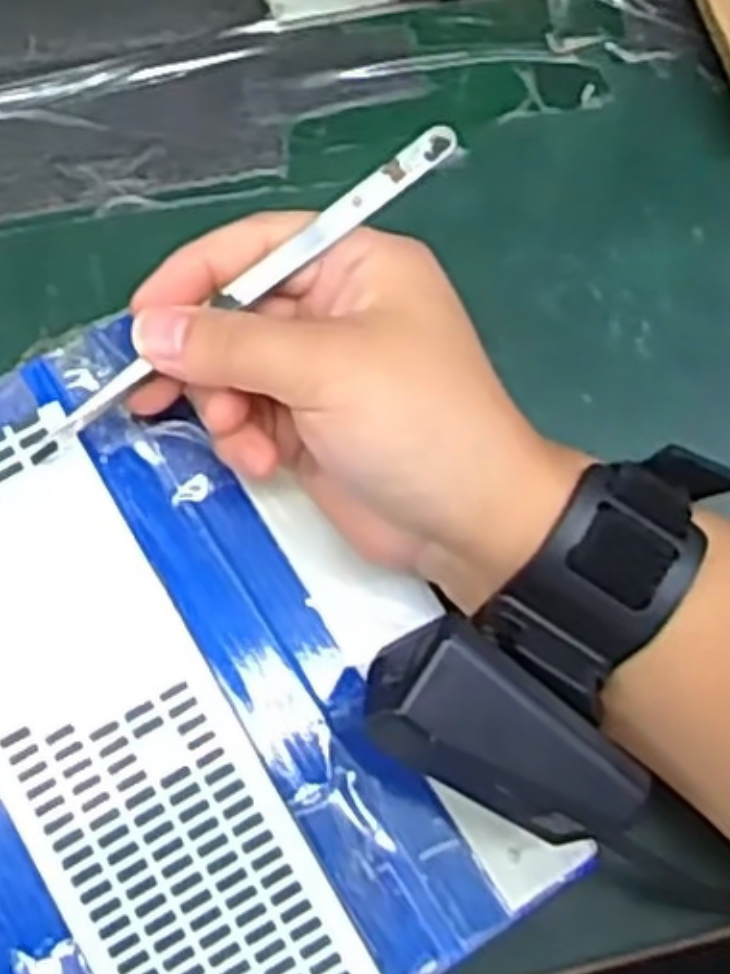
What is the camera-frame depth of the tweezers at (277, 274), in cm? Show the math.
Edges: (57, 436), (455, 131)
True size parallel to the image plane ≈ 13.3 cm
Size in pixels = √((455 − 57)² + (436 − 131)²) = 501 px
Focal length ≈ 1160 px
Depth = focal length × true size / size in pixels = 1160 × 13.3 / 501 = 30.8 cm
